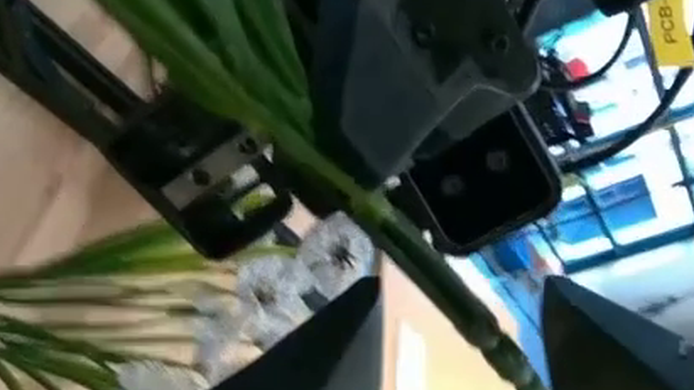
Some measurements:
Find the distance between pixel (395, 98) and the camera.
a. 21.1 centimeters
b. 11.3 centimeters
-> b
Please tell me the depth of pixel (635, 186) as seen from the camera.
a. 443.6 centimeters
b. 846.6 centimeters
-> a
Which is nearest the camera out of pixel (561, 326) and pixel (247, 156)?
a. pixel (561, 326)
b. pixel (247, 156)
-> a
